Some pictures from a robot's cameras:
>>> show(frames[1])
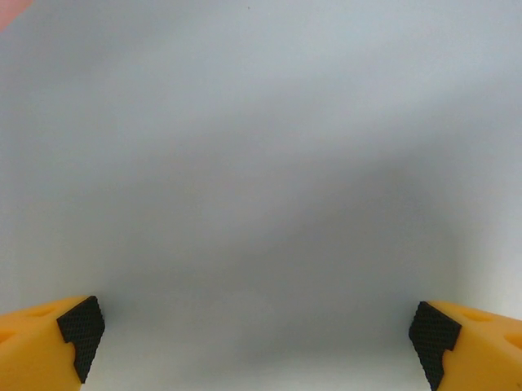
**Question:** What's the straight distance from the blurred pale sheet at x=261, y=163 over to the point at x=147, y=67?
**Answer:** Roughly 4.1 centimeters in a straight line.

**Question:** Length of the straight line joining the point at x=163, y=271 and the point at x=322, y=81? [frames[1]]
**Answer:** I get 7.0 centimeters.

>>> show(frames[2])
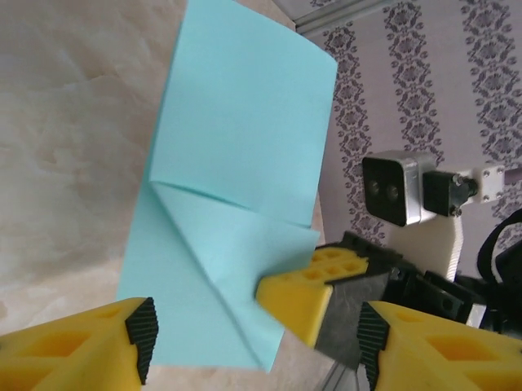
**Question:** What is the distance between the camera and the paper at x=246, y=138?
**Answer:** It's about 16.5 centimeters away.

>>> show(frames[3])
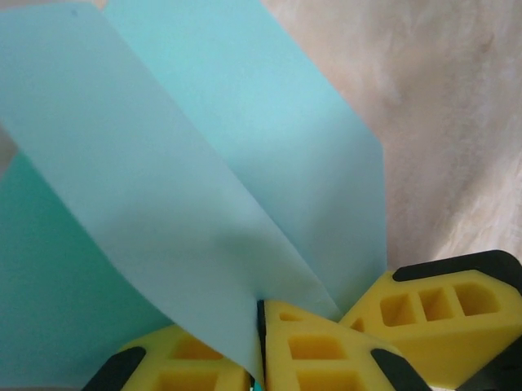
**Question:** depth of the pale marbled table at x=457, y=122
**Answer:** Somewhere near 15.3 centimeters.

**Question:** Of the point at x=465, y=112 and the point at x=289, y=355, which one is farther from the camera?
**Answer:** The point at x=465, y=112 is deeper.

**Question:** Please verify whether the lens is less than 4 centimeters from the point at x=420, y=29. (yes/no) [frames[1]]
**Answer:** No

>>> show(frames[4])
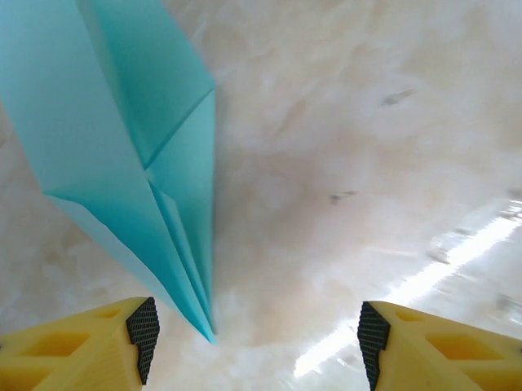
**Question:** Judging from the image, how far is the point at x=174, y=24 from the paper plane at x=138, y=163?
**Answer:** approx 7.6 centimeters

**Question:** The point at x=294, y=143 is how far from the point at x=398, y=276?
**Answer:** Best guess: 8.4 centimeters.

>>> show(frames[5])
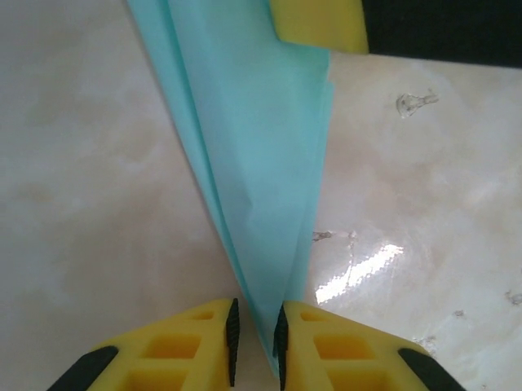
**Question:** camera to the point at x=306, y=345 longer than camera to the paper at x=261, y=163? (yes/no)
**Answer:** No

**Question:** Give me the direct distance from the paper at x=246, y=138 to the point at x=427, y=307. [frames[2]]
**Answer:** roughly 13.3 centimeters

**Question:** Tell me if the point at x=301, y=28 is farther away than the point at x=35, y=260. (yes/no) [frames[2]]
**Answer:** Yes

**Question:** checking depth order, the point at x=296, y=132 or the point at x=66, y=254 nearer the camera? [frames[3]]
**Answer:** Looks like the point at x=66, y=254.

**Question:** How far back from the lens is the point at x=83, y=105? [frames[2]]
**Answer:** 24.1 centimeters, roughly.

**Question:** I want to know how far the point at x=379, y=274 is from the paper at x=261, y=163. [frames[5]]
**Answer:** About 5.2 centimeters, straight-line.

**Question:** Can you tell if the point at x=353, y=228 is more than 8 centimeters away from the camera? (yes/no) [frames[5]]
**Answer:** Yes

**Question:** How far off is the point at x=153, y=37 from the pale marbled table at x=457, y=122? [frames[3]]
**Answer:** 14.7 centimeters or so.

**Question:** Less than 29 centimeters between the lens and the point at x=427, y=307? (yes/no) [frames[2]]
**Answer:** Yes

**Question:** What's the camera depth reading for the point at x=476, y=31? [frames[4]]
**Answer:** It's roughly 14.4 centimeters from the lens.

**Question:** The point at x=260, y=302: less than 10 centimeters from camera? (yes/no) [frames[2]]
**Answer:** No

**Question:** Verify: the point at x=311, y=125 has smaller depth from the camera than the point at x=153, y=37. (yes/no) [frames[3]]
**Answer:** No

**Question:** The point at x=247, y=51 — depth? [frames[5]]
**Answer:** Maybe 8.9 centimeters.

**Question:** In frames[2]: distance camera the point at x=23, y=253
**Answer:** 19.4 centimeters, roughly.

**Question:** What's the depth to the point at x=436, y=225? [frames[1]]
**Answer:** About 9.0 centimeters from the camera.

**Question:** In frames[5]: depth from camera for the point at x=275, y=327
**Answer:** Roughly 9.4 centimeters from the viewpoint.

